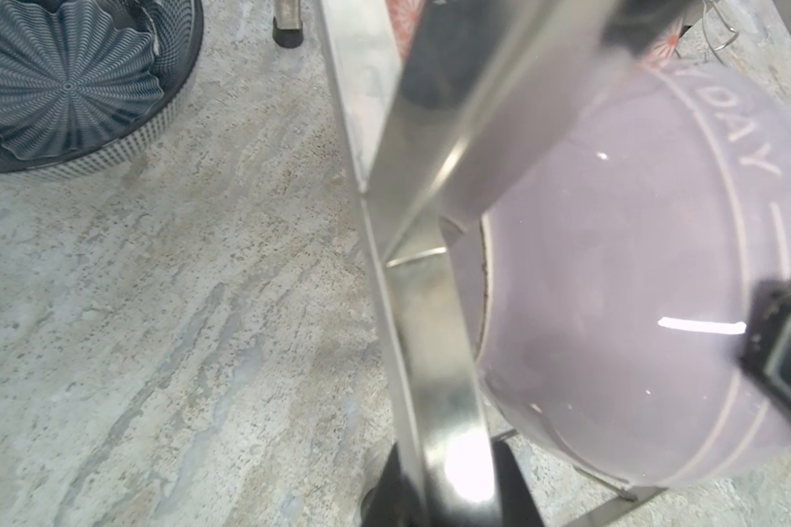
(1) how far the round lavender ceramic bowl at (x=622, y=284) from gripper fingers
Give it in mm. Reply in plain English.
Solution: Straight-line range from the fingertips to the round lavender ceramic bowl at (x=622, y=284): 51 mm.
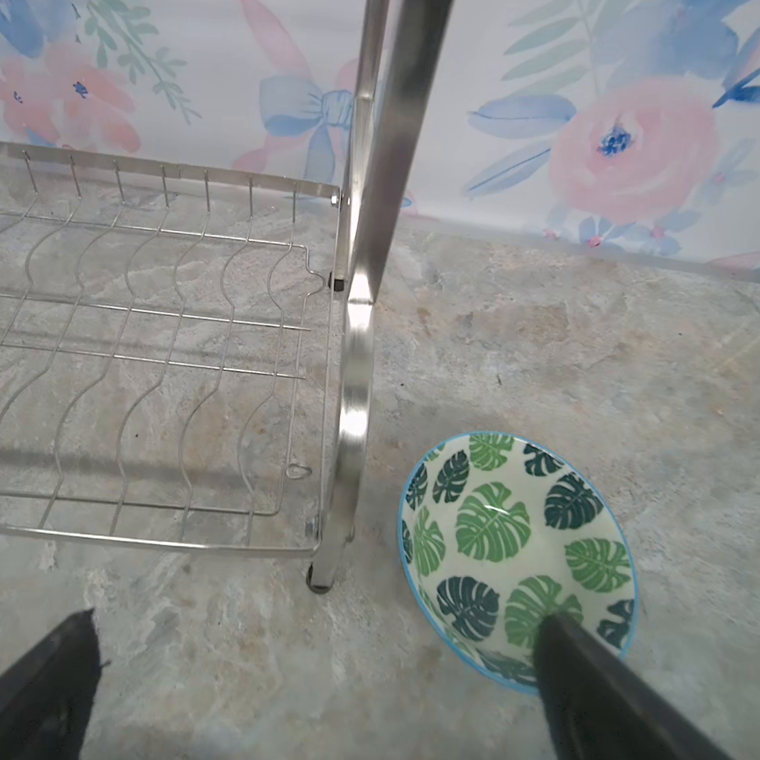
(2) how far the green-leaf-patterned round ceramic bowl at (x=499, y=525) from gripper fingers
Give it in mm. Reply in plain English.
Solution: Straight-line range from the fingertips to the green-leaf-patterned round ceramic bowl at (x=499, y=525): 227 mm.
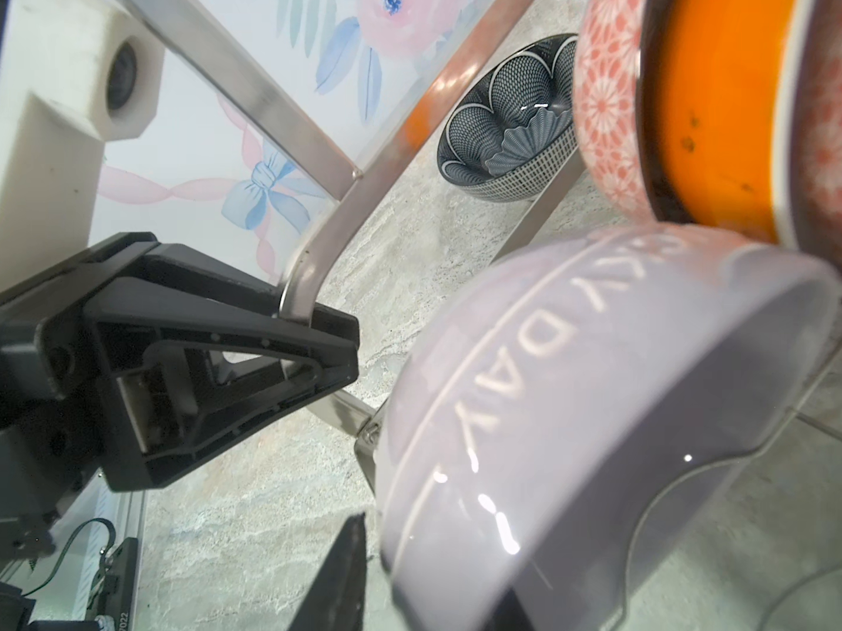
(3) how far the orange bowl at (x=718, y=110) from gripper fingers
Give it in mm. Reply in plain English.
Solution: Straight-line range from the fingertips to the orange bowl at (x=718, y=110): 116 mm.
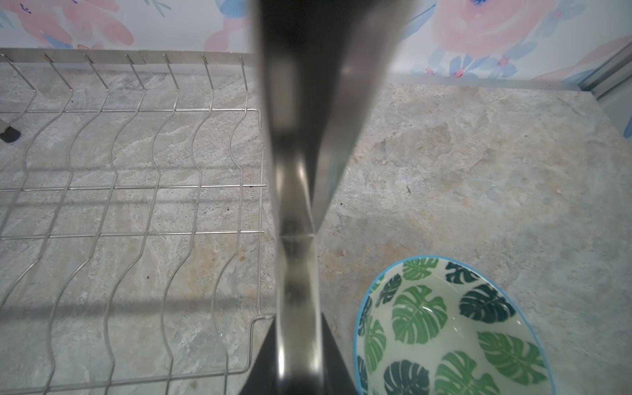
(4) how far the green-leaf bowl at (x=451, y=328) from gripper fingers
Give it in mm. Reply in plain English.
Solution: Straight-line range from the fingertips to the green-leaf bowl at (x=451, y=328): 161 mm.
